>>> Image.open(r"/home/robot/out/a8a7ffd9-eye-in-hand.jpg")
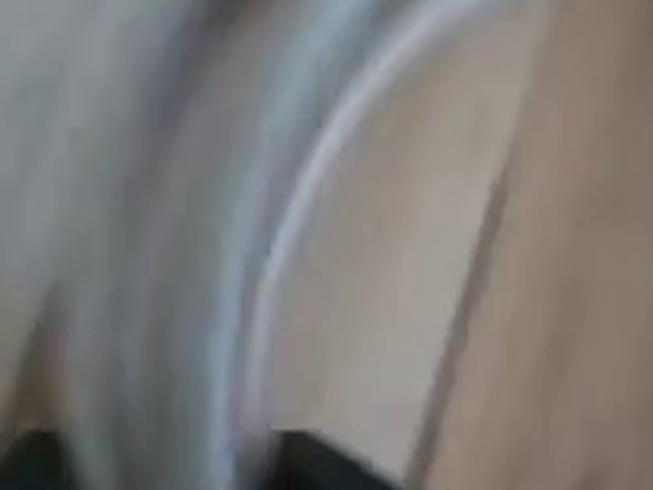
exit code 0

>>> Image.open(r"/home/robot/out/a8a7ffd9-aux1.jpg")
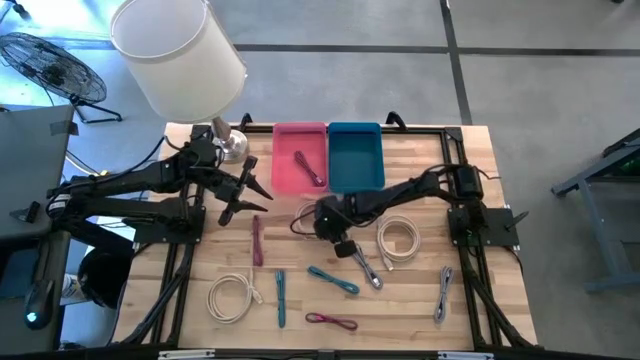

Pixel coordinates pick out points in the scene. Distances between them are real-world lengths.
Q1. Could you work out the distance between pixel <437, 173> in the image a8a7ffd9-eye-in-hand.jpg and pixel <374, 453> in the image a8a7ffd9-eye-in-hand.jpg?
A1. About 2.9 centimetres.

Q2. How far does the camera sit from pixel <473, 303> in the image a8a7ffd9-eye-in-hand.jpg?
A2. About 11.1 centimetres.

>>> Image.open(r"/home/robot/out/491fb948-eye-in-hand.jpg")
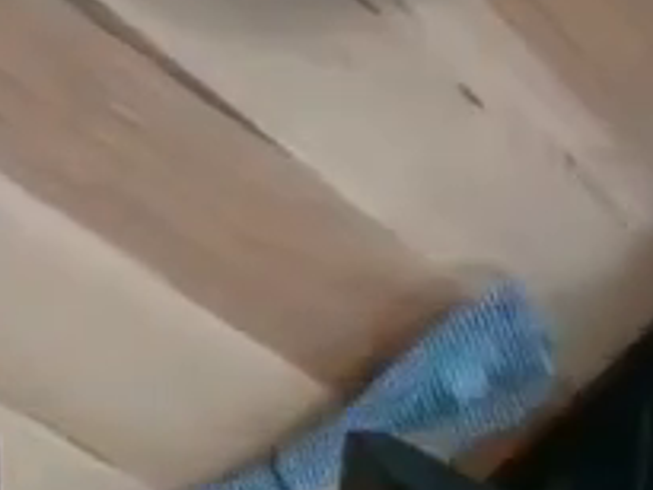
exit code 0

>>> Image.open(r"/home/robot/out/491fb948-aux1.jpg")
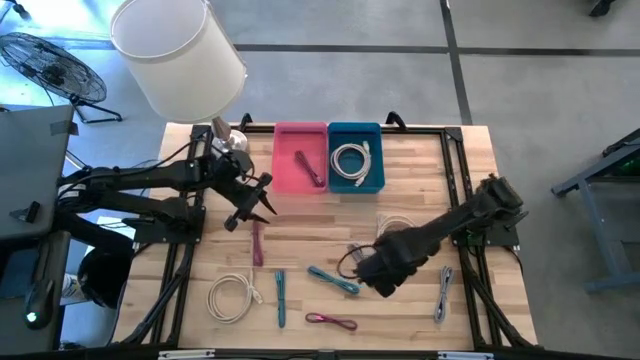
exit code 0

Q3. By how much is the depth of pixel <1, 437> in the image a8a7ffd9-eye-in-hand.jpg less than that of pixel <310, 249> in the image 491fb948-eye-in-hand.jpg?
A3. 18.4 centimetres.

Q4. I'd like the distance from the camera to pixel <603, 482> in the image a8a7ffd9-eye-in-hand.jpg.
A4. About 11.3 centimetres.

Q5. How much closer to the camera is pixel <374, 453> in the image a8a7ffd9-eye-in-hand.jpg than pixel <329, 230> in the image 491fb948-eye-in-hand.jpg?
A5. 17.8 centimetres.

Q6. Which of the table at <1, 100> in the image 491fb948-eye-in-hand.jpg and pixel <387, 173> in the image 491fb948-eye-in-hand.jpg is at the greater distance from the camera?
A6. Pixel <387, 173> in the image 491fb948-eye-in-hand.jpg.

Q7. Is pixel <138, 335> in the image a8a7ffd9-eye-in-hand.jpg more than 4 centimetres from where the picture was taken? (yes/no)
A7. Yes.

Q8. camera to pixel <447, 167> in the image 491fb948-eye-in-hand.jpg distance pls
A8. About 28.8 centimetres.

